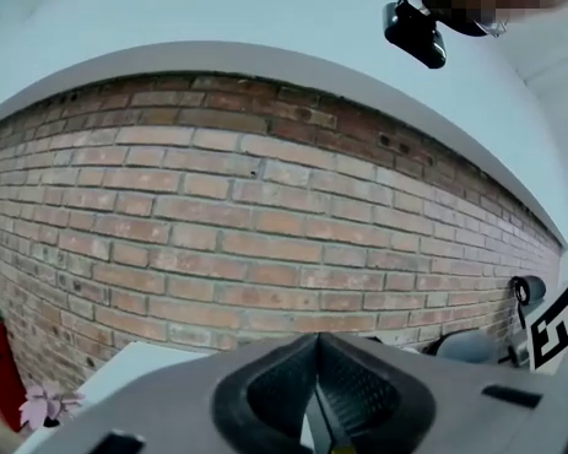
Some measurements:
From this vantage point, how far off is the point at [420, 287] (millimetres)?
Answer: Looks like 445 millimetres.
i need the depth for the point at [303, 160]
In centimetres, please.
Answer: It's roughly 43.9 centimetres from the lens.
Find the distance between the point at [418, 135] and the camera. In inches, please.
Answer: About 19.0 inches.
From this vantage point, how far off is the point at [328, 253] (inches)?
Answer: 16.8 inches from the camera.
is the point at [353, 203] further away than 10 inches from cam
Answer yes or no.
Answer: Yes
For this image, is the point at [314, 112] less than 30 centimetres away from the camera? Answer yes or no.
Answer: No
